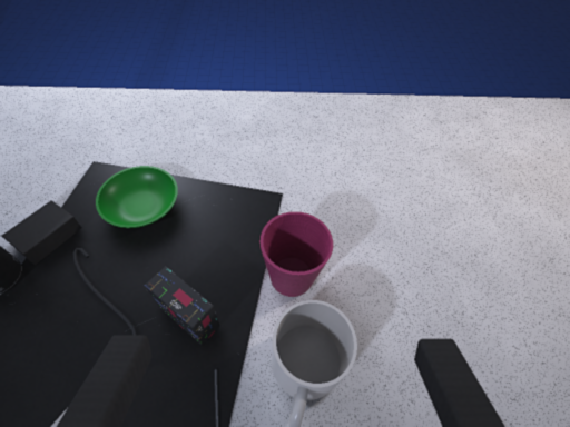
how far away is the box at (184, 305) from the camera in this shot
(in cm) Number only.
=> 34.1
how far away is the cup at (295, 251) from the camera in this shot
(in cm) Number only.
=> 43.5
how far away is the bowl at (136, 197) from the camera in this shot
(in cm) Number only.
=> 48.9
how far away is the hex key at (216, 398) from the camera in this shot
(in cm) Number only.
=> 34.9
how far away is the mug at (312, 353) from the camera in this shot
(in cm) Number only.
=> 38.0
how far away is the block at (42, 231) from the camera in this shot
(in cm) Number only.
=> 42.3
